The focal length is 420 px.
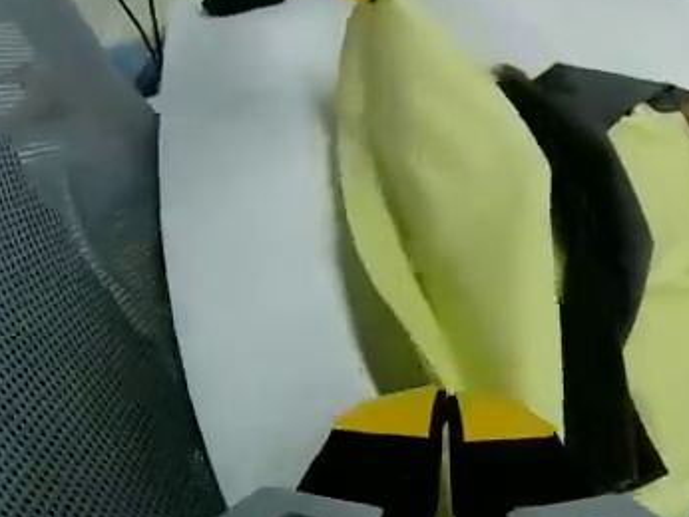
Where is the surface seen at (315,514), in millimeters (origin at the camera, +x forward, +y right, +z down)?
(60, -7, 42)

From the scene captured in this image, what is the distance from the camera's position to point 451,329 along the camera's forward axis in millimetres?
154

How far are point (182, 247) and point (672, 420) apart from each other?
0.247 metres

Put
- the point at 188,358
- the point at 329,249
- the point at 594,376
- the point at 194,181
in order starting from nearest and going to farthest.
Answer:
1. the point at 594,376
2. the point at 188,358
3. the point at 329,249
4. the point at 194,181

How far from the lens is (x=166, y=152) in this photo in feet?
0.825

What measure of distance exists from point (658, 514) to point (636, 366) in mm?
71

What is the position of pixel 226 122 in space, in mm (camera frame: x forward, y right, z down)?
(267, -83, -88)

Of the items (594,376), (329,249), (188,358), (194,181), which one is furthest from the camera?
(194,181)

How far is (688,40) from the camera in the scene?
40.0 cm

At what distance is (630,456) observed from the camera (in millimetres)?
109

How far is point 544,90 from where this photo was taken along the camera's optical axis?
23.8 centimetres

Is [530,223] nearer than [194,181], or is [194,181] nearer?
[530,223]

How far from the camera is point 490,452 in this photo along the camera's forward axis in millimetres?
77

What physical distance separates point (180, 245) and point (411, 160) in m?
0.124

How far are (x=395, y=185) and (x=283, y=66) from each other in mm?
184

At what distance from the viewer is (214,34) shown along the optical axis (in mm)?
355

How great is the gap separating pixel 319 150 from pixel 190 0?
0.350 meters

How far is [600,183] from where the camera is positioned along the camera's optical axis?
0.592 ft

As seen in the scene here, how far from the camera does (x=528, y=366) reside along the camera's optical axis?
130 mm

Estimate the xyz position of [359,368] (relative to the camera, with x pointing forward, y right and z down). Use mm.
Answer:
(168, 5, 45)

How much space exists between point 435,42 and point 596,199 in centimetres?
11.5

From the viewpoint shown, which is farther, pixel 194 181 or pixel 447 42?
pixel 194 181
